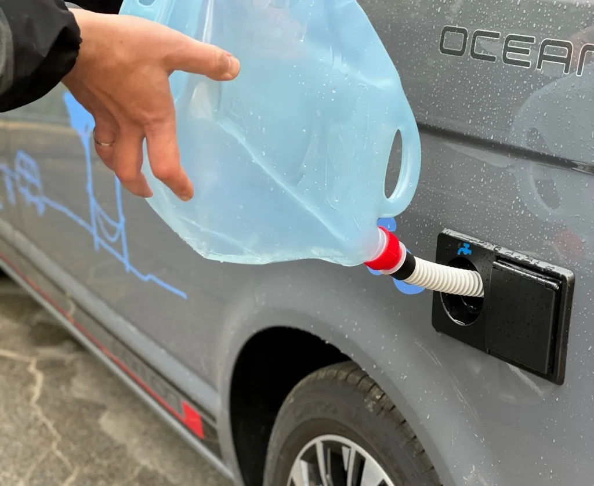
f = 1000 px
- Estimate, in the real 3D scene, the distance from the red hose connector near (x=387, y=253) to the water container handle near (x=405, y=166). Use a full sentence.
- The distance of the red hose connector near (x=387, y=253) from the water container handle near (x=405, y=166) is about 0.13 meters.
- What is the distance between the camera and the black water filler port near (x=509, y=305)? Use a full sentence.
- The black water filler port near (x=509, y=305) appears at a camera distance of 1.25 meters.
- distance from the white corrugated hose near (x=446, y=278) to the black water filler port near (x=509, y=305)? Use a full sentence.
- The vector from the white corrugated hose near (x=446, y=278) to the black water filler port near (x=509, y=305) has a length of 0.08 meters.
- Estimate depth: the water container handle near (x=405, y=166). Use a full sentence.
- The water container handle near (x=405, y=166) has a depth from the camera of 1.32 meters.
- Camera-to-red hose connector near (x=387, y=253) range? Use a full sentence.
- The red hose connector near (x=387, y=253) appears at a camera distance of 1.26 meters.
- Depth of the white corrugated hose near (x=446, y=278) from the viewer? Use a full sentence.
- The white corrugated hose near (x=446, y=278) has a depth from the camera of 1.26 meters.
